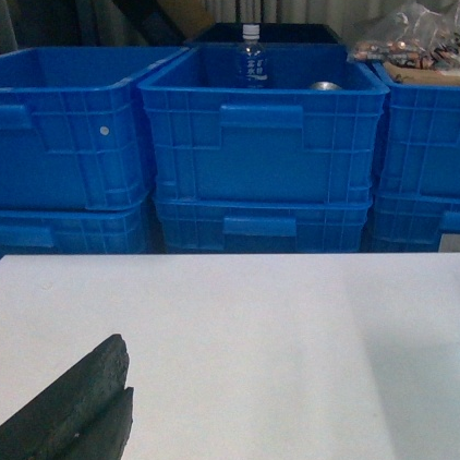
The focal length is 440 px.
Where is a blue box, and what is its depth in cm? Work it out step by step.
Position in the image: (280, 143)
Edges: (151, 122), (375, 124)
Apparent size = sqrt((375 - 151)**2 + (124 - 122)**2) = 224 px
Real size ~ 28.7 cm
Distance = focal length * real size / apparent size = 440 * 28.7 / 224 = 56.4 cm
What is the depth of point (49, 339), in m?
0.460
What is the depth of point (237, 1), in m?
1.808
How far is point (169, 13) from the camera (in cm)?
128.3
